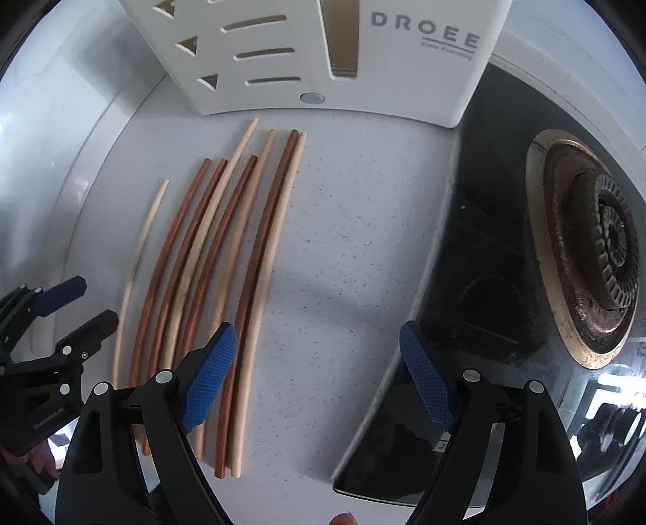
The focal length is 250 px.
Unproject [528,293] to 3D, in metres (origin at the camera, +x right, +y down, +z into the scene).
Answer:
(0.125, 0.017, 0.115)

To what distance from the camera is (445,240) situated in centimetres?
12.9

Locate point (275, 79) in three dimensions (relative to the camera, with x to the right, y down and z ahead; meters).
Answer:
(-0.033, -0.121, 0.123)

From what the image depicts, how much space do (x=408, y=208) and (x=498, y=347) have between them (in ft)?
0.33

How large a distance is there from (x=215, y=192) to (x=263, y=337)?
0.10 metres

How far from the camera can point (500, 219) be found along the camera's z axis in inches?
4.93

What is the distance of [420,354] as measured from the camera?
8.8cm

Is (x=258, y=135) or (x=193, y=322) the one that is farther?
(x=258, y=135)

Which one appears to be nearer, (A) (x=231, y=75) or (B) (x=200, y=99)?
(A) (x=231, y=75)

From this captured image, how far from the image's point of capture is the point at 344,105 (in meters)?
0.14

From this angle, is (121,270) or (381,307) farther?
(121,270)

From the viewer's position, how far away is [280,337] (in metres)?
0.13

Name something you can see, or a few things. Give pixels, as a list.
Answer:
- black glass cooktop (480, 258)

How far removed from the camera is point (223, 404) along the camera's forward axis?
0.12 meters

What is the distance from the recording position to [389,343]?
128 mm

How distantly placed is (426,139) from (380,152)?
0.120 feet

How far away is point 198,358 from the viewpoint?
80 millimetres

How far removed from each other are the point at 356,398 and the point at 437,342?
0.05m
